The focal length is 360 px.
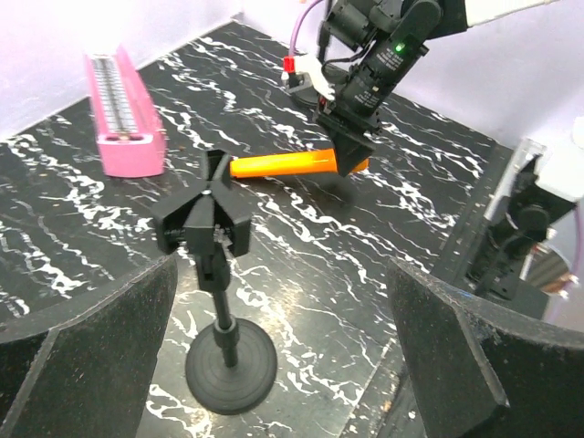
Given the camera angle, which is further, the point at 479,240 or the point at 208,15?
the point at 208,15

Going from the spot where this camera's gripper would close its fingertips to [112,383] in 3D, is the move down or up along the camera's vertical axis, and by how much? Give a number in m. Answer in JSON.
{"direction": "down", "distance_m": 0.025}

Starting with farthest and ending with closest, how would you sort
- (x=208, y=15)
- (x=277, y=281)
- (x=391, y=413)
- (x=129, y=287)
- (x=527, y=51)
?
1. (x=208, y=15)
2. (x=527, y=51)
3. (x=277, y=281)
4. (x=391, y=413)
5. (x=129, y=287)

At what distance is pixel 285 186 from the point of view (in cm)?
60.2

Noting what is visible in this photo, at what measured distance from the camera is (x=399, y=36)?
401 millimetres

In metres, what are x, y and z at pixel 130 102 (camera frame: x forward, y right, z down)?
(0.511, -0.224, -0.172)

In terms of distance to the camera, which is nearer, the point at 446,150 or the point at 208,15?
the point at 446,150

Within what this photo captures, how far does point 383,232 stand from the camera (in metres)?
0.565

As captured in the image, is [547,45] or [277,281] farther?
[547,45]

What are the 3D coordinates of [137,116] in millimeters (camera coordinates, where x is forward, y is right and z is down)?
(533, -222, -158)

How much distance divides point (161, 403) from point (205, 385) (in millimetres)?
52

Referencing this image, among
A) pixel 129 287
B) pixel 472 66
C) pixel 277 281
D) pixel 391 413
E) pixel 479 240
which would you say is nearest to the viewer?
pixel 129 287

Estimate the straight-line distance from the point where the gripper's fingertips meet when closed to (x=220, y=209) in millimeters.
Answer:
56

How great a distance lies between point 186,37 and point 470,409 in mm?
931

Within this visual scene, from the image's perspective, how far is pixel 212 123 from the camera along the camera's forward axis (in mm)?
680

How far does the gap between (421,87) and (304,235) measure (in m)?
0.463

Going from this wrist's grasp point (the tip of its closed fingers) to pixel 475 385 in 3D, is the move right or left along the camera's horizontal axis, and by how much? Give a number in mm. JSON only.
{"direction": "right", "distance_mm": 46}

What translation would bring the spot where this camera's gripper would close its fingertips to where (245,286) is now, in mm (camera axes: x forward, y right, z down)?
(342, -52, 71)

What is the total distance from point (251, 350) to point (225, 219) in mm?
291

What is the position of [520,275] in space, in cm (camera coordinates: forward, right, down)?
(53.6, 35.7, 8.0)

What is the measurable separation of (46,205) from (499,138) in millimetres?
843

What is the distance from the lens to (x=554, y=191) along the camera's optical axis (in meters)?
0.440

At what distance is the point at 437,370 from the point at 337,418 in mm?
357

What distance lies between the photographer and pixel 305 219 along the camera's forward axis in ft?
1.859

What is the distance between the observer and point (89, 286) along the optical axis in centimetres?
47.4

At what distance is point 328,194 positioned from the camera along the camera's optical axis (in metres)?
0.600

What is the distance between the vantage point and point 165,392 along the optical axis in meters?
0.408
